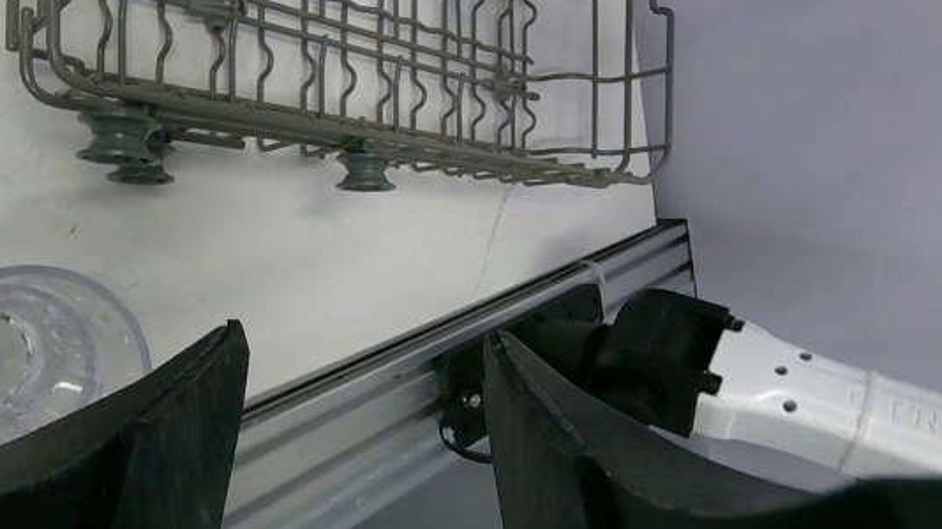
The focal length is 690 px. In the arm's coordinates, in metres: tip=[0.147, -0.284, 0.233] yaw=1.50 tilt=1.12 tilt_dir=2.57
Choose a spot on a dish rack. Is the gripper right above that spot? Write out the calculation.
Dish rack: at (376, 0)
Where the gripper would land: (35, 307)
Gap right in the picture ≈ 0.193 m
Gap up in the picture ≈ 0.192 m
Picture right, in the arm's axes = (cos(yaw), sin(yaw)) = (cos(1.50), sin(1.50)) = (0.071, 0.997)
Picture up, in the arm's axes = (-sin(yaw), cos(yaw)) = (-0.997, 0.071)
Move = gap right × picture right + gap up × picture up = 0.193 × (0.071, 0.997) + 0.192 × (-0.997, 0.071) = (-0.178, 0.206) m
New position = tip + move = (0.147, -0.284) + (-0.178, 0.206) = (-0.031, -0.078) m
Length of the move = √((-0.178)² + 0.206²) = 0.272 m
Lined up (within 0.02 m)? 0.272 ≥ 0.02, so no
